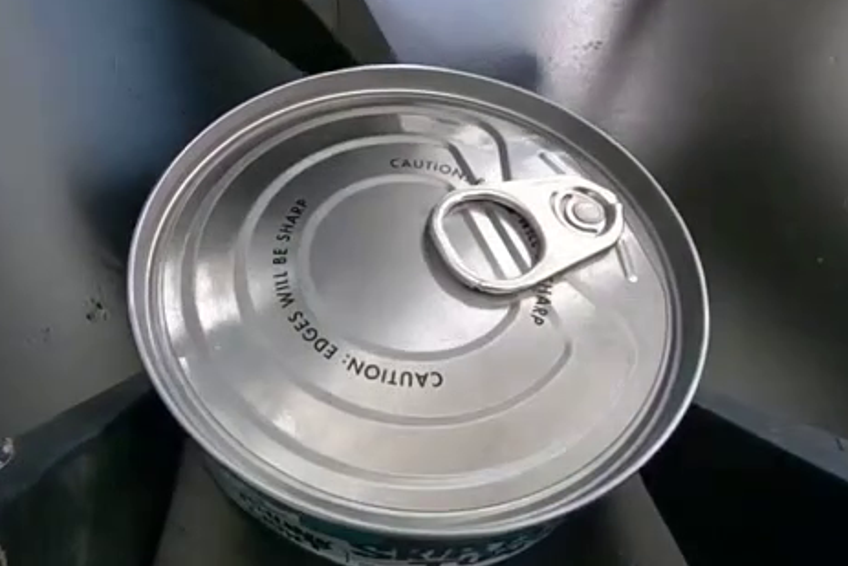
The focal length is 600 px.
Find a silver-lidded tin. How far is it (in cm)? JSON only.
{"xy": [420, 402], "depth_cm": 7.7}
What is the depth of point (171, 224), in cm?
8.8
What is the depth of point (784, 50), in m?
0.196
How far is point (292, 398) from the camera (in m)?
0.077
